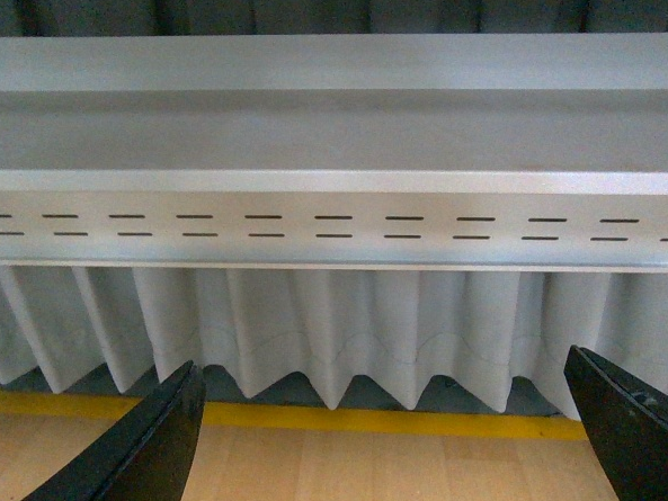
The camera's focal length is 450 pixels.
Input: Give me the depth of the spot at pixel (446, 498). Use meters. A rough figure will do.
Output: approximately 0.68 meters
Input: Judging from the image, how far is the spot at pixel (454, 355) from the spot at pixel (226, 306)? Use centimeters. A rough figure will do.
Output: approximately 40 centimeters
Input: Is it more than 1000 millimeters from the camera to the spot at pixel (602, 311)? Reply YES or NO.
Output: NO
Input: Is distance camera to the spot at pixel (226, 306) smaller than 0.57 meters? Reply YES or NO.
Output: NO
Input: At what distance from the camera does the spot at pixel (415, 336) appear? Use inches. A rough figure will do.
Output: approximately 30 inches
